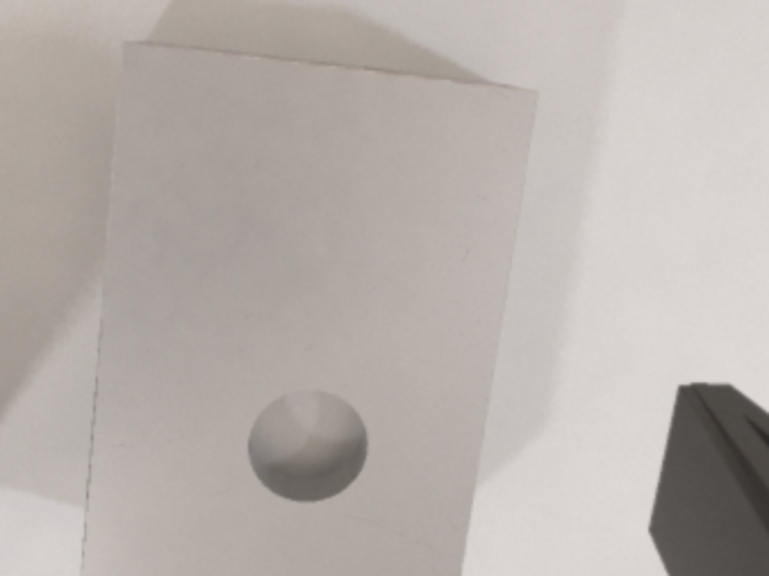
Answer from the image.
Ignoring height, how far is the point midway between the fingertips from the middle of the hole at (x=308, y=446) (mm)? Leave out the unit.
77
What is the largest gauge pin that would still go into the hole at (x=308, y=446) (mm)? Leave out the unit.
35
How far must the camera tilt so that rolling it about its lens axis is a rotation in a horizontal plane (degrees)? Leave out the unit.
17
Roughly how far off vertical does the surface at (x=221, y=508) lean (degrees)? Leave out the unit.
90
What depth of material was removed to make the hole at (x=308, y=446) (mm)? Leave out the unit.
14
